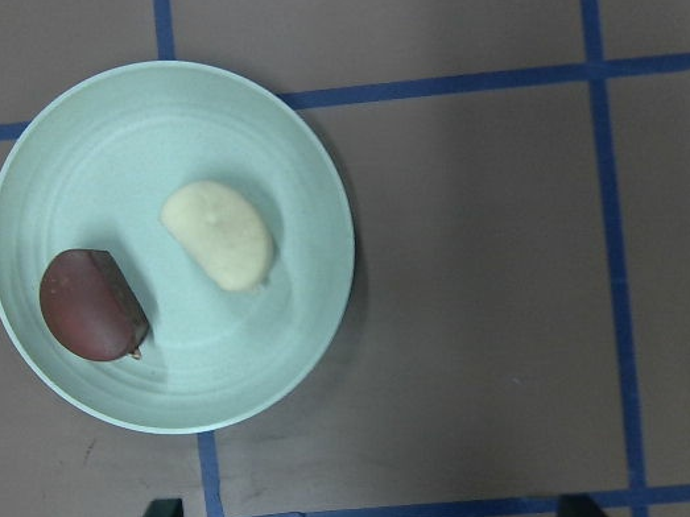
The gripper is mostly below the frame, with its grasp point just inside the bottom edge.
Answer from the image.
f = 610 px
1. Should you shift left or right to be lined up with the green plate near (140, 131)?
left
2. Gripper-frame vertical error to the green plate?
That's 12.7 centimetres up, gripper frame.
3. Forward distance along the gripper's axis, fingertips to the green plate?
That'd be 19.8 centimetres.
